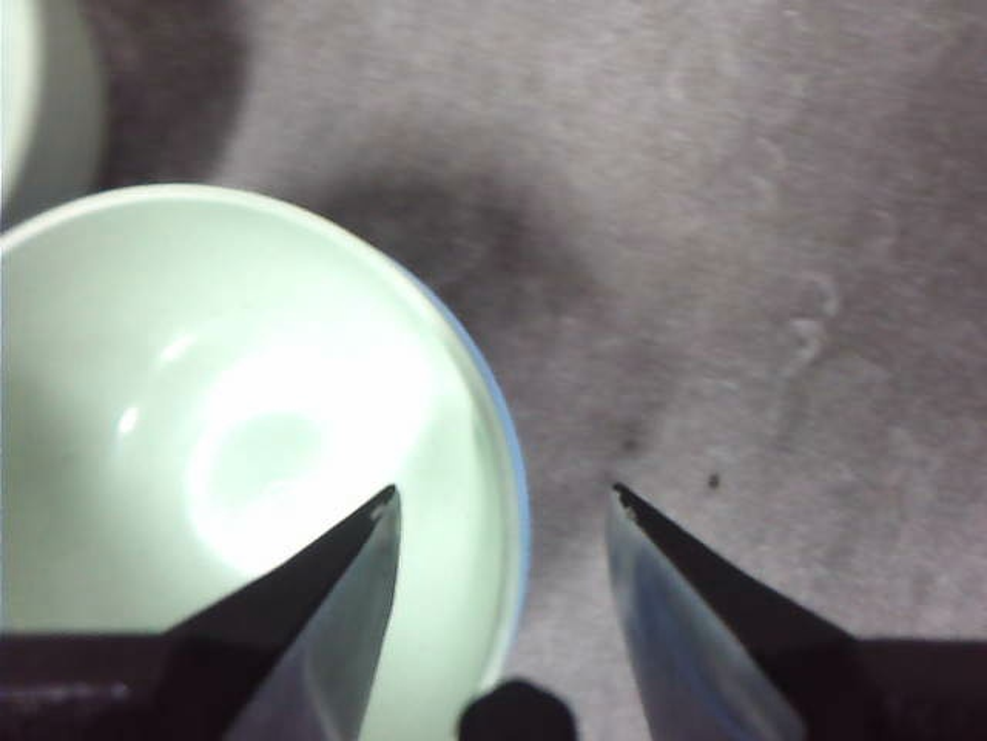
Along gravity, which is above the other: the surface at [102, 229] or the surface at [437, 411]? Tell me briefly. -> The surface at [102, 229] is higher.
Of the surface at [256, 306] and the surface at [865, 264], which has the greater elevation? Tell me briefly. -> It's the surface at [256, 306].
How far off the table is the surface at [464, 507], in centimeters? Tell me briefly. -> Its height is 2.3 centimeters.
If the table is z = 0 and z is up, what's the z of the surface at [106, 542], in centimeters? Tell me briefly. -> It's 3.1 centimeters up.
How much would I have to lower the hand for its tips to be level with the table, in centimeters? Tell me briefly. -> I'd estimate 6.3 centimeters.
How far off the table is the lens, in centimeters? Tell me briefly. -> The camera is at 19.6 centimeters.
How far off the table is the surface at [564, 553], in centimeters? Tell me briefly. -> It's 0.0 centimeters up.
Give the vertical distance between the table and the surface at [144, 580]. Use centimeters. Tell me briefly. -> It's 2.6 centimeters up.
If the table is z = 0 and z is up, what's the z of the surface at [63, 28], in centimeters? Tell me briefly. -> Its height is 4.9 centimeters.
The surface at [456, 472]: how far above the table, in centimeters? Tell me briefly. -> It's 1.9 centimeters up.
